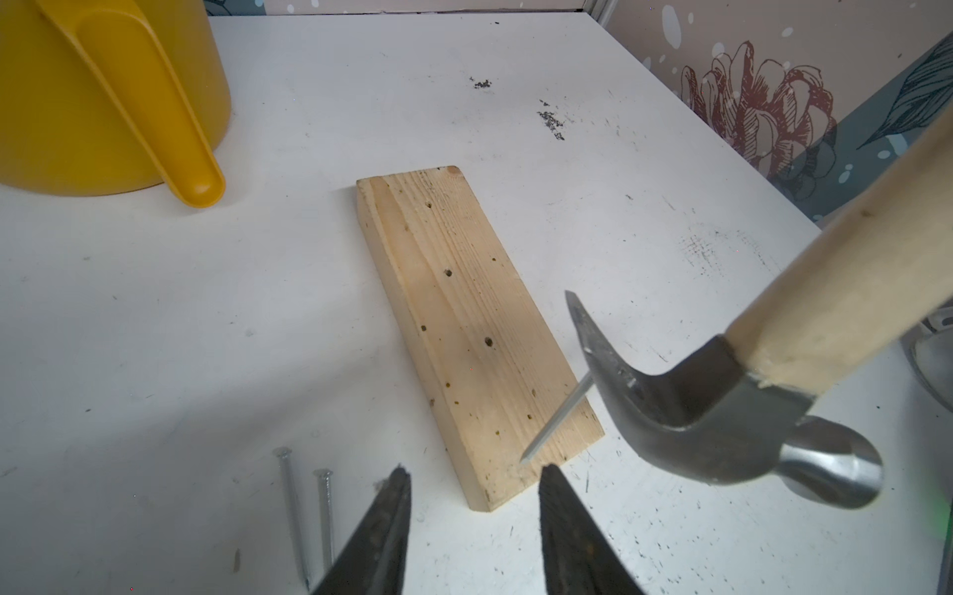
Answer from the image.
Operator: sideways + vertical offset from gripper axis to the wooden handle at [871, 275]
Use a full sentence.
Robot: In the gripper's frame, pointing the fingers straight at the wooden handle at [871, 275] calls for a shift of 9.6 cm right and 5.5 cm up.
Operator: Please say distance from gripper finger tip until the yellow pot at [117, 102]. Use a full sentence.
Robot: The straight-line distance between the gripper tips and the yellow pot is 20.9 cm.
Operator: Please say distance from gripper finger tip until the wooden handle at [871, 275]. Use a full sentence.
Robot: The straight-line distance between the gripper tips and the wooden handle at [871, 275] is 11.1 cm.
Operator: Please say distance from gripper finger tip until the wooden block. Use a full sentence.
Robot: The straight-line distance between the gripper tips and the wooden block is 9.3 cm.
